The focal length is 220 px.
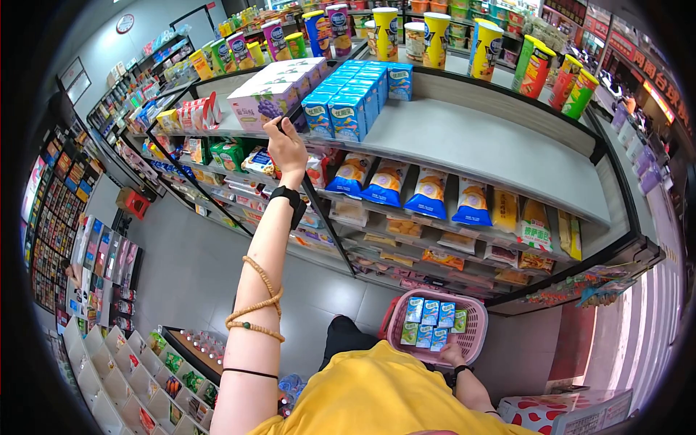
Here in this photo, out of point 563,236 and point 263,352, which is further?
point 563,236

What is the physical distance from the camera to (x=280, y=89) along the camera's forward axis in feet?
1.435

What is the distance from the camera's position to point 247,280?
0.969 ft

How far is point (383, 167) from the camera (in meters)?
0.620

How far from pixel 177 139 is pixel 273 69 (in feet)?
2.942

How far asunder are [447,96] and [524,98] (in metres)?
0.263

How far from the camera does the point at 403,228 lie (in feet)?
2.397

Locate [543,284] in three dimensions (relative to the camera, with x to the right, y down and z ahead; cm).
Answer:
(95.9, 37.7, 83.6)

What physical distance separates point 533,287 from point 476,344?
502 millimetres

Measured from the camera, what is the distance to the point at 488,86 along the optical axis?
49.0 centimetres

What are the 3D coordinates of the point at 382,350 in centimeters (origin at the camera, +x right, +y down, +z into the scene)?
(5.8, 38.2, 53.7)

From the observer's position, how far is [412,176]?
63.5 cm

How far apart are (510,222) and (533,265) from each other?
27.9cm

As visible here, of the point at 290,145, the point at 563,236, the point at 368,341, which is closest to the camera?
the point at 290,145

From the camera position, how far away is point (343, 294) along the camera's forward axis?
1701 mm

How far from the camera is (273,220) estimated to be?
0.366 meters

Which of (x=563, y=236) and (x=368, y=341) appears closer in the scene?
(x=563, y=236)

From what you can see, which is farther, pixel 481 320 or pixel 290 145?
pixel 481 320

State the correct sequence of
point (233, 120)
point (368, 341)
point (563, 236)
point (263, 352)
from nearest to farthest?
point (263, 352) < point (563, 236) < point (233, 120) < point (368, 341)

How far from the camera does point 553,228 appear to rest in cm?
53.3

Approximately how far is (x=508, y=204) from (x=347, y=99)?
0.512 metres

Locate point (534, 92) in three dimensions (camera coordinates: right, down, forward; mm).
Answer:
(503, -351, 429)

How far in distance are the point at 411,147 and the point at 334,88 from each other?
0.228 m
